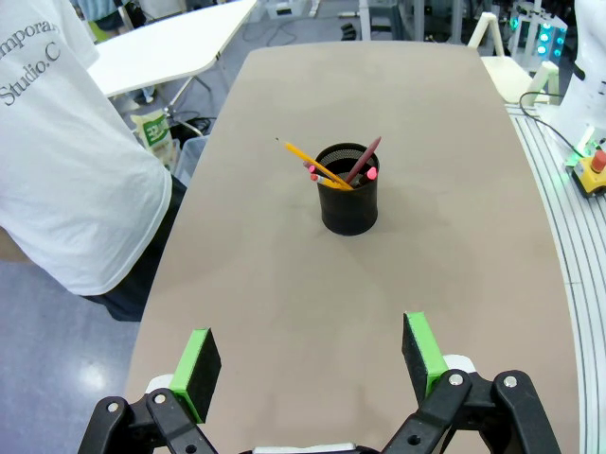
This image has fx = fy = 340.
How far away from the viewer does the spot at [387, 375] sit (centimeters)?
37.1 centimetres.
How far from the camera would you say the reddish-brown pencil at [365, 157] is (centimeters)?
40.5 centimetres.
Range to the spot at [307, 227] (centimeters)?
50.0 centimetres.
